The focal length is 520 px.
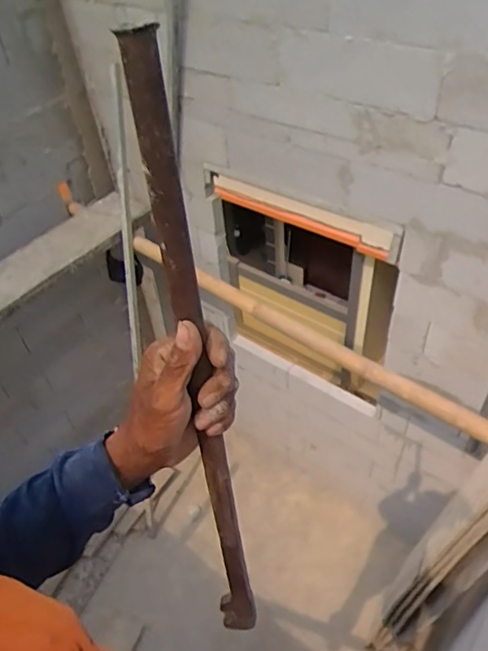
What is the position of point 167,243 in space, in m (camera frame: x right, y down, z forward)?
(-0.052, -0.055, 0.347)

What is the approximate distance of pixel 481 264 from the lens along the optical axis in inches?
75.74

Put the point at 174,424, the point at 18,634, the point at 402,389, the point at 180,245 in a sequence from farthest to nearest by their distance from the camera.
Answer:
the point at 402,389 → the point at 174,424 → the point at 180,245 → the point at 18,634

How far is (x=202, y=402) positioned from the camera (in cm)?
40.4

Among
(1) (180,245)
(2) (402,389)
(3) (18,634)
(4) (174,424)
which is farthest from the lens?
(2) (402,389)

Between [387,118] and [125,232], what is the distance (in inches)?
55.59

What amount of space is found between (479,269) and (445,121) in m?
0.58

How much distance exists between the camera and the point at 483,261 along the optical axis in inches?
75.29

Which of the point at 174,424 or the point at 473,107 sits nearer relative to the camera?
the point at 174,424

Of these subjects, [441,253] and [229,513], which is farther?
[441,253]

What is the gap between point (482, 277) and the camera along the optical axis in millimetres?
1963

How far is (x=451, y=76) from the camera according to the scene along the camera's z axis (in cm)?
156.0

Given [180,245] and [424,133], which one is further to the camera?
[424,133]

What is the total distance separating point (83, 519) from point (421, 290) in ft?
6.76

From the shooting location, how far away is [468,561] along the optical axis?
1.83m

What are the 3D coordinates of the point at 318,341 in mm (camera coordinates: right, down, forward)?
(327, 70, 2271)

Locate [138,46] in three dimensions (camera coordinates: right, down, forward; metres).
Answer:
(-0.057, -0.150, 0.280)

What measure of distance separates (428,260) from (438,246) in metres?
0.11

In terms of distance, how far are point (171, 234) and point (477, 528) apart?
1.71 m

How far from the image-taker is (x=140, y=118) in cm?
30.6

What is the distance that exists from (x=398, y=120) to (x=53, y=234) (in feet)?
5.63

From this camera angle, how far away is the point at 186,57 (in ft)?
7.21

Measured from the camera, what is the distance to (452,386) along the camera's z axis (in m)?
2.36
